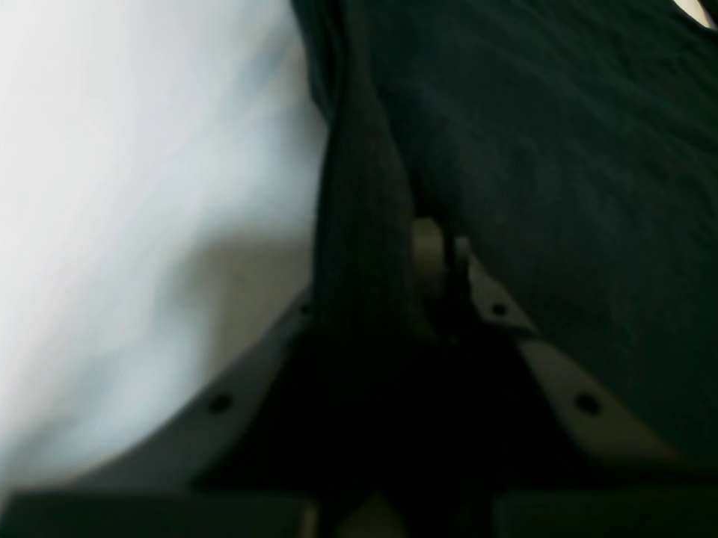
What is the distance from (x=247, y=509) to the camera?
43mm

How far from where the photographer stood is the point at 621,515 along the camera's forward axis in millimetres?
37

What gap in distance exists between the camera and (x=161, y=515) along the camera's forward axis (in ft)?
0.140

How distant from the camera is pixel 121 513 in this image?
0.141ft
